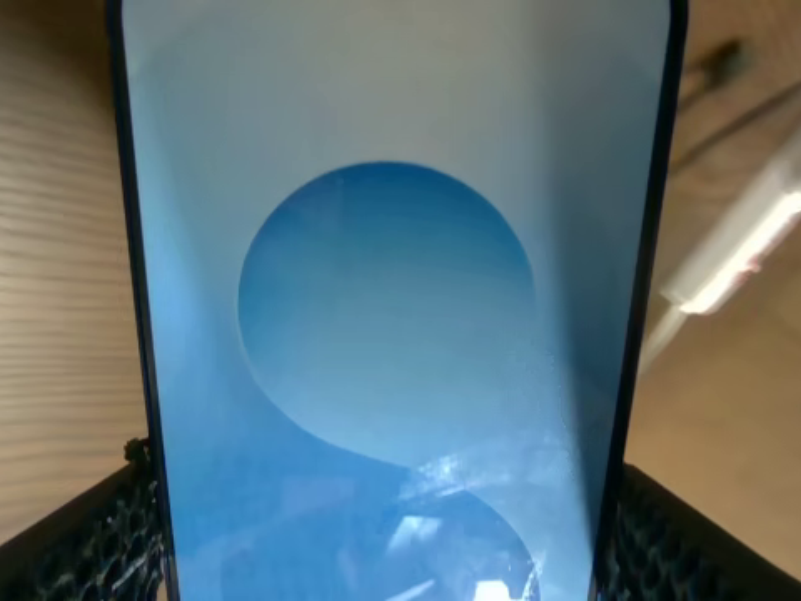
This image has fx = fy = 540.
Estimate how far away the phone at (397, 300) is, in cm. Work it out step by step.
Physical size ≈ 7.2 cm
Opposite edges: (137, 300), (644, 300)
Apparent size = 644 - 137 = 507 px
Distance from the camera = focal length × physical size / apparent size = 540 × 7.2 / 507 = 7.7 cm
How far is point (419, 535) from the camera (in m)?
0.084
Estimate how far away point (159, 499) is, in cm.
8.2
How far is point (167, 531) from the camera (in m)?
0.082
